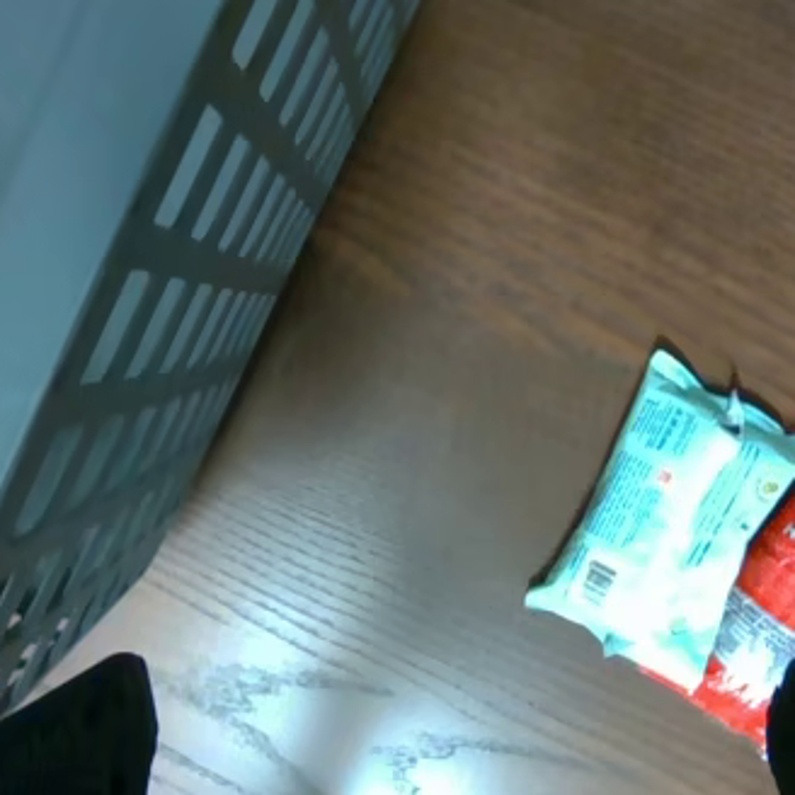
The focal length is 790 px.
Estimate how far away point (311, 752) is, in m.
0.389
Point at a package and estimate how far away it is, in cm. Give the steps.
Position in the image: (706, 461)
Endpoints: (607, 650), (738, 399)
Span in the image = √((738 - 607)² + (650 - 399)²) = 283 px
Actual span ≈ 12.9 cm
Distance = focal length × actual span / span in the image = 790 × 12.9 / 283 = 36.0 cm
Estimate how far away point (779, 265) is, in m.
0.363
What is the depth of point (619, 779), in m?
0.386
